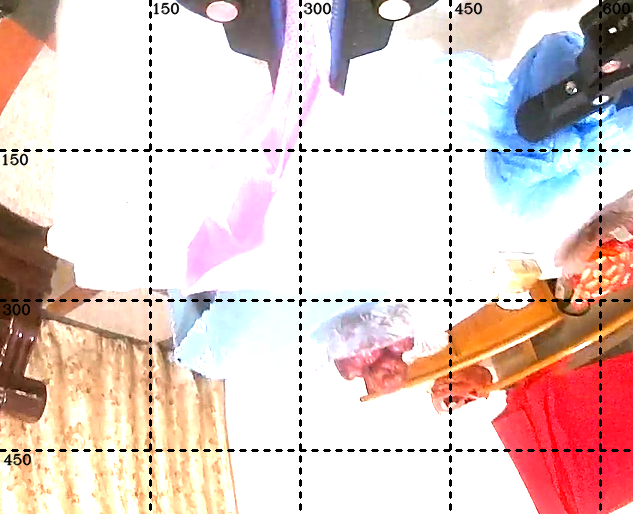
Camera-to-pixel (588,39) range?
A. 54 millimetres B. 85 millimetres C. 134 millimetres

B

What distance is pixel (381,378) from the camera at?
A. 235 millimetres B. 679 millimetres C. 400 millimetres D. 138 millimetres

B

